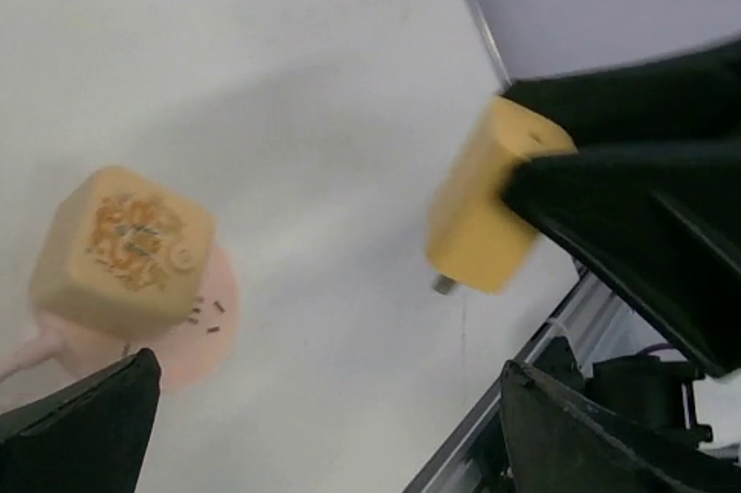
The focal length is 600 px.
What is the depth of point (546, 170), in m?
0.15
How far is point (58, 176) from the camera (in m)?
0.32
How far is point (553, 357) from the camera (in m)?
0.60
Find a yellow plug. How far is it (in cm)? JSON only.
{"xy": [480, 243], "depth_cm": 16.6}
